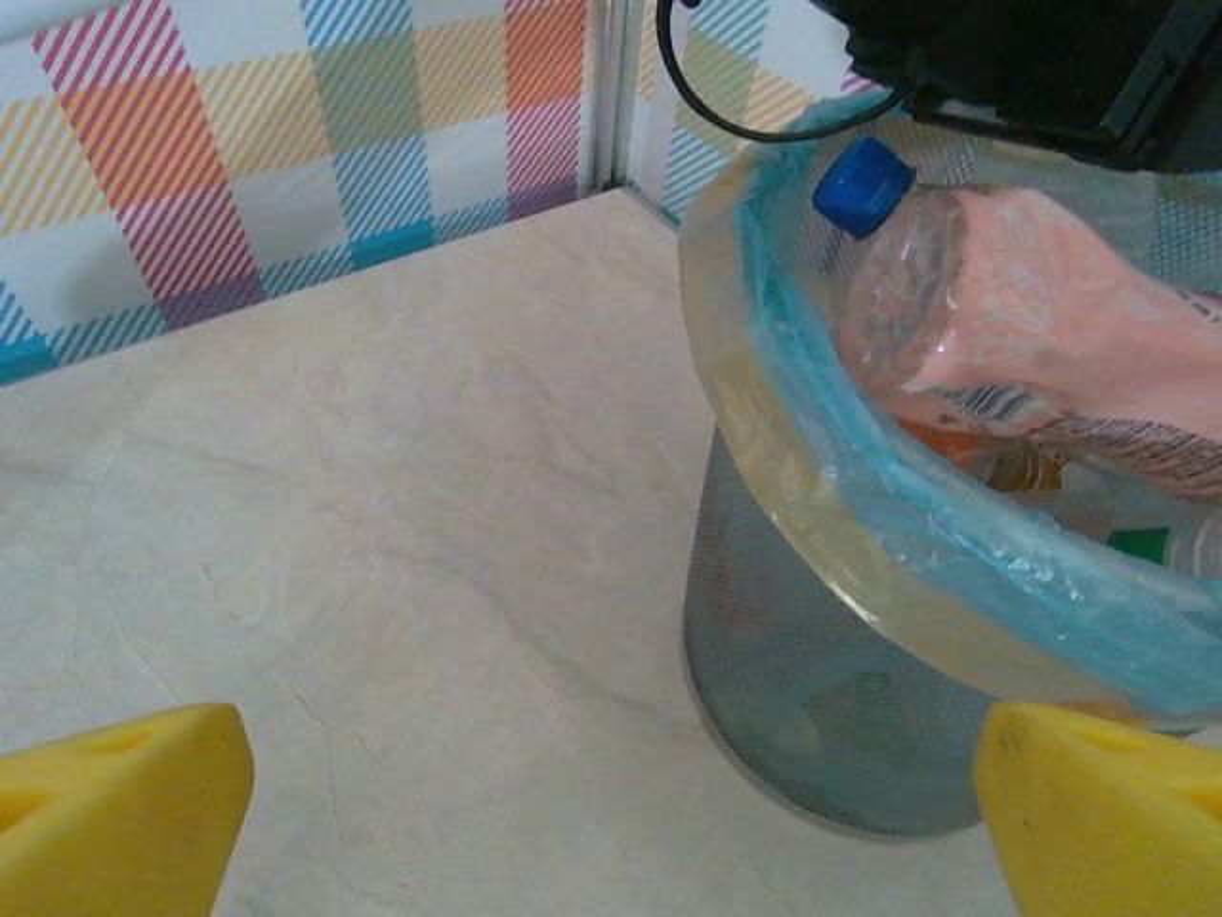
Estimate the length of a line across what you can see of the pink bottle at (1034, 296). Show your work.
Real size: about 6.3 cm
Edges: (990, 433), (1063, 209)
Size in pixels = sqrt((1063 - 990)^2 + (433 - 209)^2) = 236 px
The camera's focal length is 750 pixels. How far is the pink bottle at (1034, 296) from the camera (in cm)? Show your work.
Distance = focal length * real size / size in pixels = 750 * 6.3 / 236 = 20.0 cm
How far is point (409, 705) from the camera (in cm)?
41.7
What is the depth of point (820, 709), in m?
0.30
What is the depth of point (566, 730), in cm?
41.5
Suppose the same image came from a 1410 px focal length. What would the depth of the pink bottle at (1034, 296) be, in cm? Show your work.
Distance = focal length * real size / size in pixels = 1410 * 6.3 / 236 = 37.6 cm
